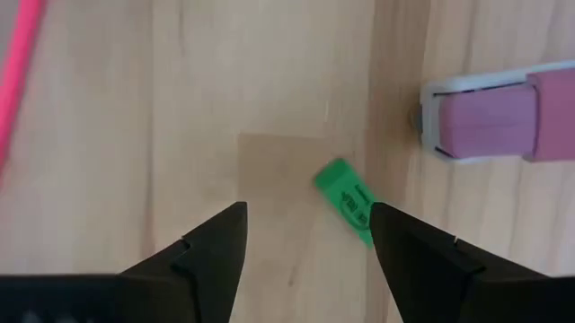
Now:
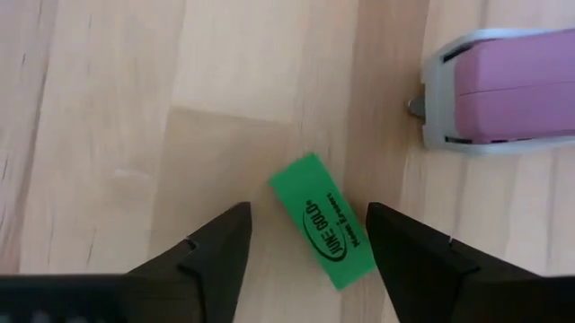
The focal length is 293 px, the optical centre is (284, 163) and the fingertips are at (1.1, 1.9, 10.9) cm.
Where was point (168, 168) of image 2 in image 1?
[242, 174]
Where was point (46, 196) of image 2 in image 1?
[164, 198]
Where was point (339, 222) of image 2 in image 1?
[365, 204]
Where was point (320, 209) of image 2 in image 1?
[352, 197]
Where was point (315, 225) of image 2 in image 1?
[349, 208]
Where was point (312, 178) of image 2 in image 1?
[342, 175]
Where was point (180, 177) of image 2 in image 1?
[251, 179]
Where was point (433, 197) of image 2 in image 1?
[430, 186]
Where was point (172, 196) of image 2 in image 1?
[247, 192]
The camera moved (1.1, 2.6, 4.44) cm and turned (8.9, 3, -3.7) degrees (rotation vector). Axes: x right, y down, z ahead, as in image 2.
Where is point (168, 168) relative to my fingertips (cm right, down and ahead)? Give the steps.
Match in image 1: (242, 174)
Lens distortion: small
Corrected for the turn = (242, 174) rotated by (-8.9, -3, 3.7) degrees = (223, 217)
Shift in x = 223 − 168 = 55 px
Pixels from centre = 223 − 284 = -61 px
Depth = (focal length × move right − pixels from centre × move ahead) / shift = (293 × 1.1 − (-61) × 4.44) / 55 = (322.3 − (-270.84)) / 55 = 593.14 / 55 = 10.8 cm
Right of the camera = (x − centre x) × depth / focal length = (168 − 284) × 10.8 / 293 = -4.3 cm
Down from the camera = (y − centre y) × depth / focal length = (168 − 163) × 10.8 / 293 = 0.2 cm
From the fingertips = (right, down, depth) − fingertips = (-4.3, 0.2, 10.8) − (1.1, 1.9, 10.9) = (-5.4, -1.7, -0.1) cm
Is that point where the fingertips would close? no
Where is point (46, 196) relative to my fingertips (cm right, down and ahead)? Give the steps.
Match in image 1: (164, 198)
Lens distortion: small
Corrected for the turn = (164, 198) rotated by (-8.9, -3, 3.7) degrees = (138, 238)
Shift in x = 138 − 46 = 92 px
Pixels from centre = 138 − 284 = -146 px
Depth = (focal length × move right − pixels from centre × move ahead) / shift = (293 × 1.1 − (-146) × 4.44) / 92 = (322.3 − (-648.24)) / 92 = 970.54 / 92 = 10.5 cm
Right of the camera ≈ -8.7 cm
Down from the camera ≈ 1.2 cm
From the fingertips = (right, down, depth) − fingertips = (-8.7, 1.2, 10.5) − (1.1, 1.9, 10.9) = (-9.8, -0.7, -0.4) cm
Is that point where the fingertips would close? no
